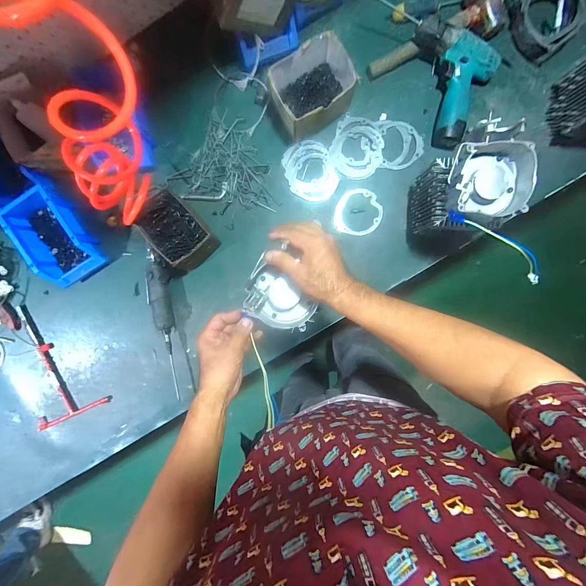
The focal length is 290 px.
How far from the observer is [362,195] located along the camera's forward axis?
0.634m

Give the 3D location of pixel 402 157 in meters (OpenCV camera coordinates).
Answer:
(0.237, -0.294, 0.629)

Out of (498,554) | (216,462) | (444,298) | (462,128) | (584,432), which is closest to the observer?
(498,554)

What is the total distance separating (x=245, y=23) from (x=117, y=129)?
337mm

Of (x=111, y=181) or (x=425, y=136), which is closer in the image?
(x=111, y=181)

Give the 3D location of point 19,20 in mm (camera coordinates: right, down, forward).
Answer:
(-210, -209, 223)

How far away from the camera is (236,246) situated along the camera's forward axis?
0.654 meters

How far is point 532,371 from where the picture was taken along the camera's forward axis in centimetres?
27.0

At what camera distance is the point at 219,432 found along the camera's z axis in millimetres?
409

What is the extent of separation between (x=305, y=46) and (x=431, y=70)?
0.914 feet

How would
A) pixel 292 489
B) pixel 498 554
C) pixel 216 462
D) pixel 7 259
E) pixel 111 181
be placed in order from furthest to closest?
pixel 7 259 → pixel 111 181 → pixel 216 462 → pixel 292 489 → pixel 498 554

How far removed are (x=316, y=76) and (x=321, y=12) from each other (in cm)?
12.5

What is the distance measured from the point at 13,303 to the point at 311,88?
81.5 cm

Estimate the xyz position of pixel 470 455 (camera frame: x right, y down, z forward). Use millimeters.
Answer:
(142, 130, 233)

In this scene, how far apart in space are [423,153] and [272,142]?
326 millimetres

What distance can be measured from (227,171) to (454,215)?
0.455m

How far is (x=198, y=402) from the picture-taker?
410 mm

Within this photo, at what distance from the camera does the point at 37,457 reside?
69.4 cm

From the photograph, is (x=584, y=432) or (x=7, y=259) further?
(x=7, y=259)

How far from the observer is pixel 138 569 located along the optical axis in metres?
0.298

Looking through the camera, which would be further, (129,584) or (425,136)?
(425,136)

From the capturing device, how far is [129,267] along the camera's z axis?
0.659m

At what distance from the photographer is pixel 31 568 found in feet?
4.480
